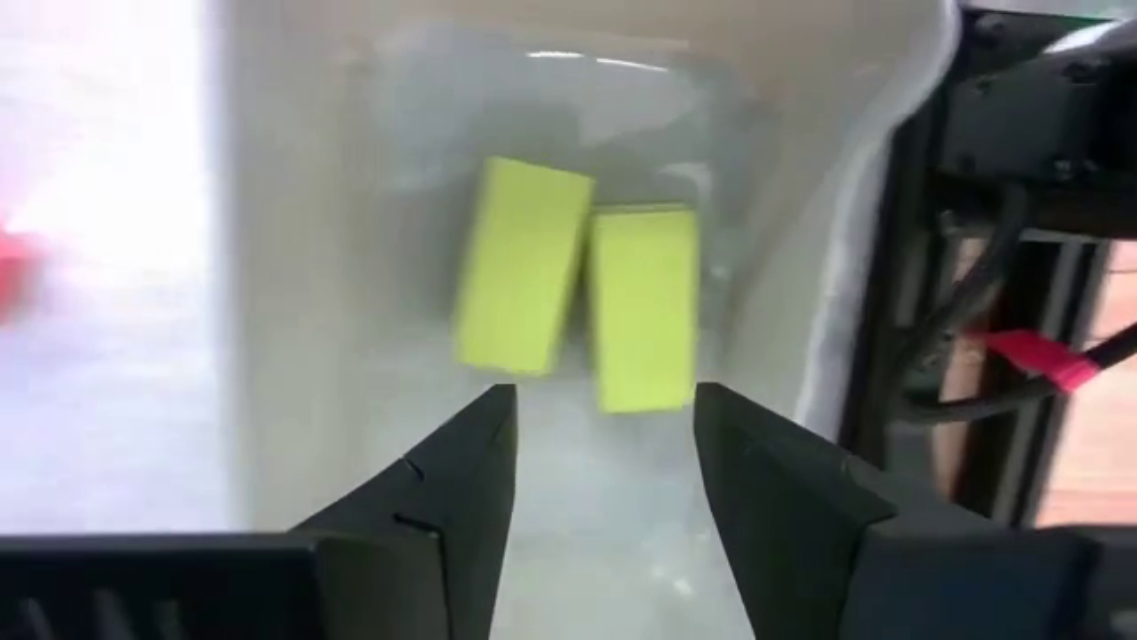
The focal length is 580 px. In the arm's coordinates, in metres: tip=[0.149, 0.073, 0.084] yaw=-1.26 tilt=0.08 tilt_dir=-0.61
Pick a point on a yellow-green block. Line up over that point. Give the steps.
Yellow-green block: at (523, 256)
Where the gripper would land: (584, 310)
Gap right in the picture ≈ -0.018 m
Gap up in the picture ≈ 0.015 m
Picture right, in the arm's axes = (cos(yaw), sin(yaw)) = (cos(-1.26), sin(-1.26)) = (0.306, -0.952)
Picture up, in the arm's axes = (-sin(yaw), cos(yaw)) = (0.952, 0.306)
Move = gap right · picture right + gap up · picture up = -0.018 · (0.306, -0.952) + 0.015 · (0.952, 0.306) = (0.009, 0.022) m
New position = tip + move = (0.149, 0.073) + (0.009, 0.022) = (0.158, 0.095) m
Distance to move = √(0.009² + 0.022²) = 0.024 m
Lined up before the move (within 0.02 m)? 0.024 ≥ 0.02, so no
